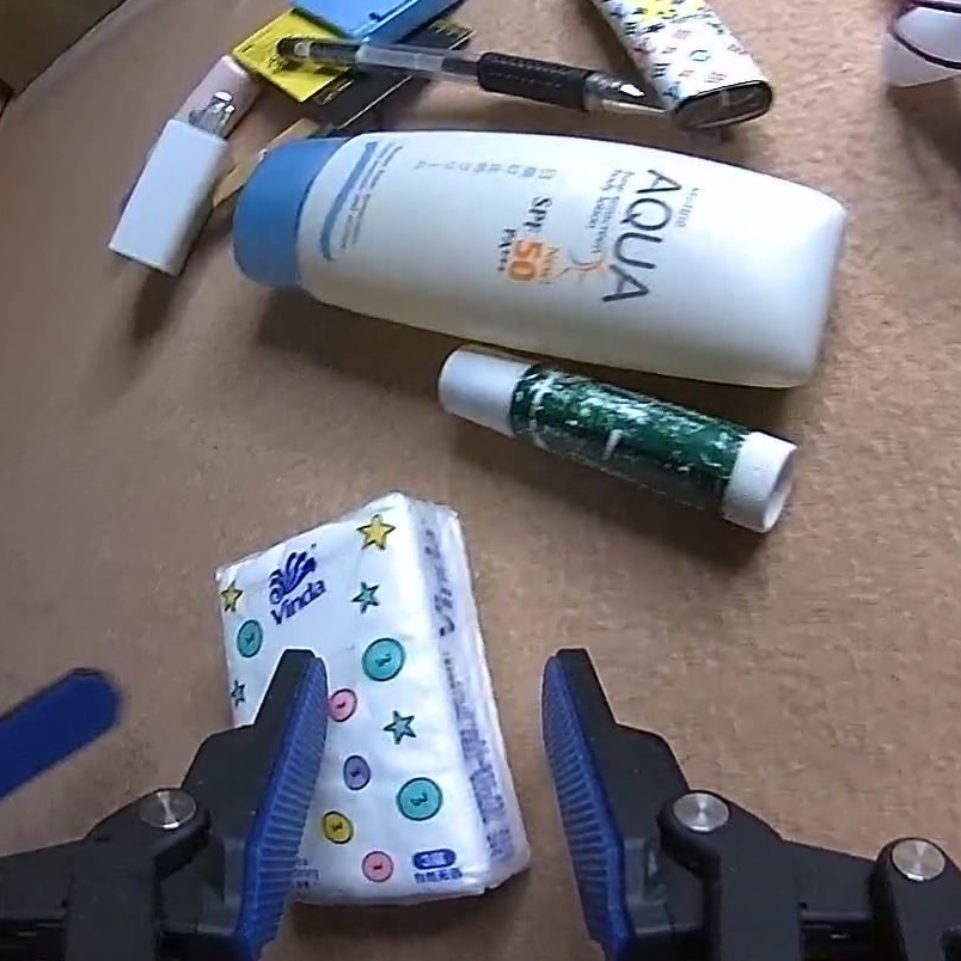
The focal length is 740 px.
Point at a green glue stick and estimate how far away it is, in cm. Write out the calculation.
Pixel: (620, 441)
Edges: (602, 470), (629, 389)
Size in the image = sqrt((629 - 602)**2 + (470 - 389)**2) = 85 px
Physical size ~ 1.5 cm
Depth = focal length * physical size / size in the image = 740 * 1.5 / 85 = 13.1 cm
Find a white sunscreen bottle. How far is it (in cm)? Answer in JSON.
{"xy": [549, 250], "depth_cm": 12.6}
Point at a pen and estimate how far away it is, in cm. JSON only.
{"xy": [477, 71], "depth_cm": 16.3}
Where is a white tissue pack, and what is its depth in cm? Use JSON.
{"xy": [381, 704], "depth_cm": 12.6}
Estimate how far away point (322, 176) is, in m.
0.16
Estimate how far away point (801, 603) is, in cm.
11.3
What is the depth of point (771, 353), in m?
0.11
